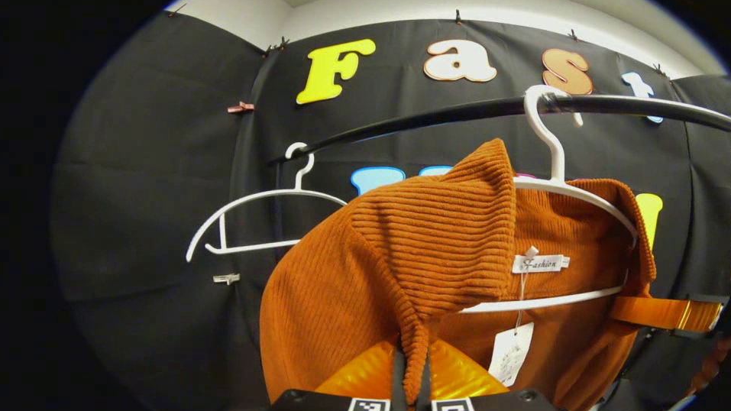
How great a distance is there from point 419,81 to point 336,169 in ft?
1.388

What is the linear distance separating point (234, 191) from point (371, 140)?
1.839 ft

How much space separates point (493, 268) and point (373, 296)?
0.065 metres

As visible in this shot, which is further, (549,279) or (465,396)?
(549,279)

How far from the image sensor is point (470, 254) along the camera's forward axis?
3.98 inches

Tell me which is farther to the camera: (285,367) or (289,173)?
(289,173)

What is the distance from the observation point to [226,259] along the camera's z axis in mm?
818

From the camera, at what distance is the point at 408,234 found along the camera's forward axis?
0.113m

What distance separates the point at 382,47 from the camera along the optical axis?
0.727 meters

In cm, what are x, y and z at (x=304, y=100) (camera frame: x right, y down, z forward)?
(-24.2, -44.0, 81.5)

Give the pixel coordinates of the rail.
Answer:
[648, 105]

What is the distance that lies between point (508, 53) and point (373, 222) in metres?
0.904

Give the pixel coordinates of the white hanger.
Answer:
[574, 192]

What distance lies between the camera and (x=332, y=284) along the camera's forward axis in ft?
0.440

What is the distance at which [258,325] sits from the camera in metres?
0.839

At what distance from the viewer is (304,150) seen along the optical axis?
15.16 inches

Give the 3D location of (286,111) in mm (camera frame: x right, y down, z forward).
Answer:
(-312, -404, 836)

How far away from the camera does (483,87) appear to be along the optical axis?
0.622 m

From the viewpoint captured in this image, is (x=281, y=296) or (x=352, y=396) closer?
(x=352, y=396)
